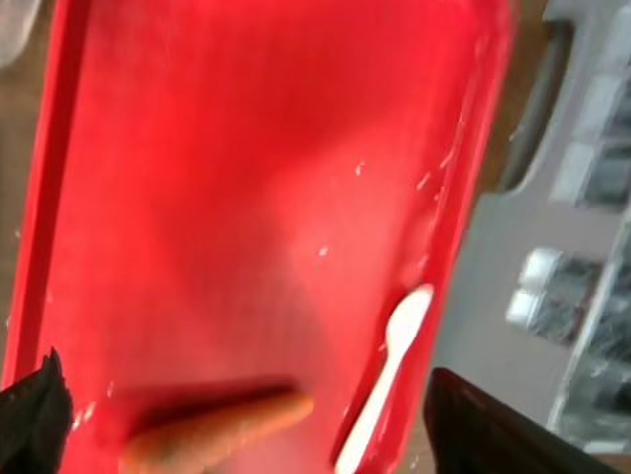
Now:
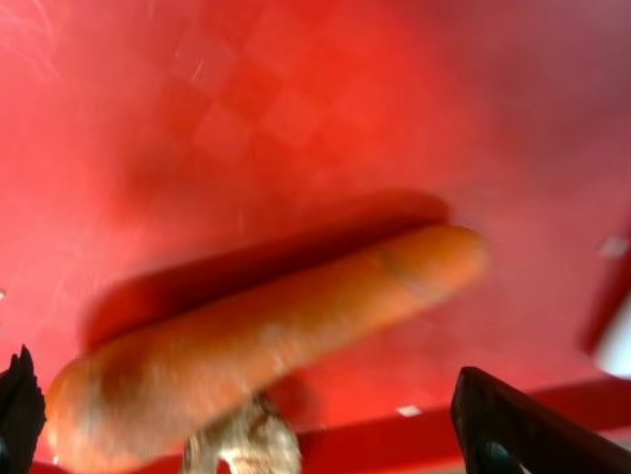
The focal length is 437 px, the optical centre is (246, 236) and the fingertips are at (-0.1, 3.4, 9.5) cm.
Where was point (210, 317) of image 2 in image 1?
[200, 425]
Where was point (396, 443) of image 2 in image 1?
out of view
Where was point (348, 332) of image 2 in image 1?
[254, 437]
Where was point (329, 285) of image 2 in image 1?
[249, 413]
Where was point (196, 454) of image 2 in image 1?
out of view
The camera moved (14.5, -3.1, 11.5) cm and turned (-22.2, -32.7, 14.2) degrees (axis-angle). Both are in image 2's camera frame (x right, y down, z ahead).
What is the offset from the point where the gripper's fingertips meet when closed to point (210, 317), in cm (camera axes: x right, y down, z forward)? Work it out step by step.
Same point in image 1: (200, 425)
Lens distortion: small
Corrected for the turn = (200, 425) rotated by (22.2, 32.7, -14.2) degrees = (490, 227)
Disparity in x = 490 - 210 = 280 px
Pixels from centre = 490 - 246 = 244 px
Depth = (focal length * move right - pixels from centre * move ahead) / disparity = (437 * 14.5 - 244 * 11.5) / 280 = (6336.5 - 2806) / 280 = 3530.5 / 280 = 12.6 cm
Right of the camera = (x - centre x) * depth / focal length = (210 - 246) * 12.6 / 437 = -1.0 cm
Down from the camera = (y - centre y) * depth / focal length = (317 - 236) * 12.6 / 437 = 2.3 cm
From the fingertips = (right, down, depth) - fingertips = (-1.0, 2.3, 12.6) - (-0.1, 3.4, 9.5) = (-0.9, -1.1, 3.1) cm
Between the fingers? no
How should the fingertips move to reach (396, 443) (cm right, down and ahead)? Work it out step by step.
Same point in image 1: out of view, so can't triangulate
Estimated depth ≈ 16.0 cm
Right of the camera = (x - centre x) * depth / focal length = (396 - 246) * 16.0 / 437 = 5.5 cm
Down from the camera = (y - centre y) * depth / focal length = (443 - 236) * 16.0 / 437 = 7.6 cm
From the fingertips = (right, down, depth) - fingertips = (5.5, 7.6, 16.0) - (-0.1, 3.4, 9.5) = (5.6, 4.2, 6.5) cm
Between the fingers? no
